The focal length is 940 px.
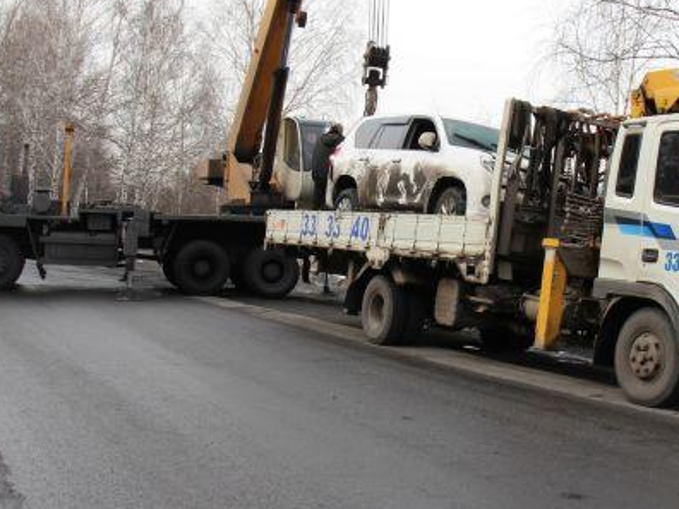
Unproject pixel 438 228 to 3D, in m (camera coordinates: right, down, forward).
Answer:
(1.09, -0.28, 10.29)

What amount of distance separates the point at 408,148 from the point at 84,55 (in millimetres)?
29404

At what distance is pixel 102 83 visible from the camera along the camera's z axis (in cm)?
3818

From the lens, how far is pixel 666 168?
25.8 feet

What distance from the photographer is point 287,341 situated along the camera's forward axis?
1128cm

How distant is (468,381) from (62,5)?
3410 centimetres

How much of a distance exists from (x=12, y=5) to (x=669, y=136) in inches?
1861

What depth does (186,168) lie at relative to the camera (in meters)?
36.9

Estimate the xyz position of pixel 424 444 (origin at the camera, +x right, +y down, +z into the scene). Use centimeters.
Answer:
(56, 125, 617)

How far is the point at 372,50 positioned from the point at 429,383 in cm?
891

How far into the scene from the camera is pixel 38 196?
16978 mm

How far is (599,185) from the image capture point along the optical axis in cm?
954

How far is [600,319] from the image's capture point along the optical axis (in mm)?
8675

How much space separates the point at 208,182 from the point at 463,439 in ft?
44.5

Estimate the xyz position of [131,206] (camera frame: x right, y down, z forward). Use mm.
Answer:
(-3681, -860, 17442)

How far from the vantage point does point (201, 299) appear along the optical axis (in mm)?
16696

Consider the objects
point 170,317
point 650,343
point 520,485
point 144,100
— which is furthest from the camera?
point 144,100

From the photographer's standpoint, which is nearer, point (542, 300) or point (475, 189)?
point (542, 300)

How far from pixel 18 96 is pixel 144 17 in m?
6.44

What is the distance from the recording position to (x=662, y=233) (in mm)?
7755

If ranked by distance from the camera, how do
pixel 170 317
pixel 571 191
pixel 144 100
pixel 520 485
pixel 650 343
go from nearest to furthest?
pixel 520 485 → pixel 650 343 → pixel 571 191 → pixel 170 317 → pixel 144 100

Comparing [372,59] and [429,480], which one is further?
[372,59]

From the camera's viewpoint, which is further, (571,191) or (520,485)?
(571,191)
